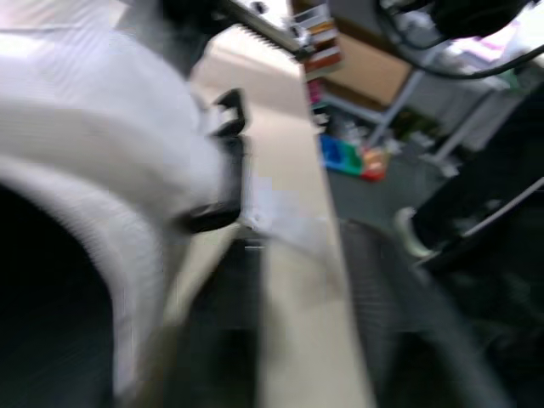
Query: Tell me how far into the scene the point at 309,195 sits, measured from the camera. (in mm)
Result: 203 millimetres, roughly.
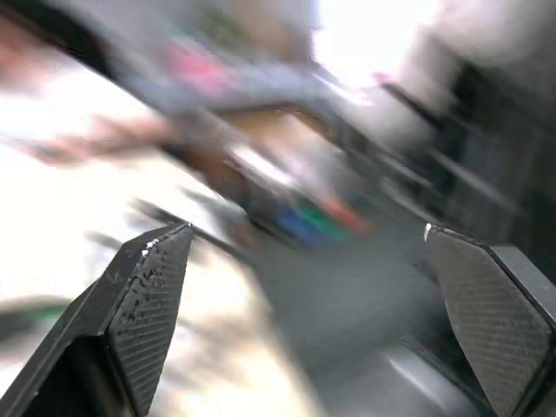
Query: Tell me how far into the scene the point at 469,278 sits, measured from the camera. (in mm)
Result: 82 millimetres, roughly.
